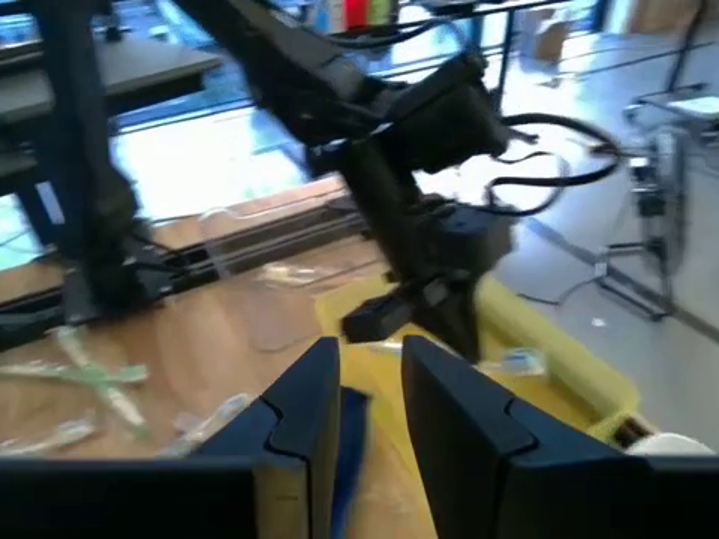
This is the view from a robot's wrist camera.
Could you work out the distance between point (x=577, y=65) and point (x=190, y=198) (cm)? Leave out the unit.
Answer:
338.1
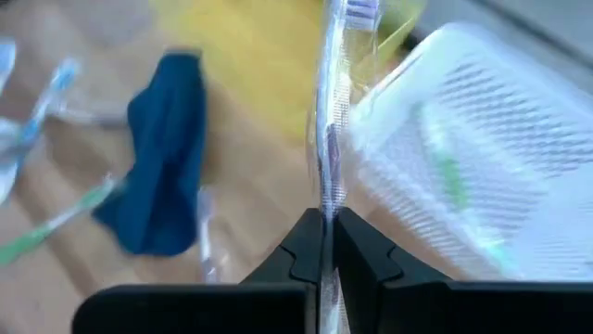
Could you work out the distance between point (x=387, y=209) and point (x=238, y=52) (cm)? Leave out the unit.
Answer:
24.2
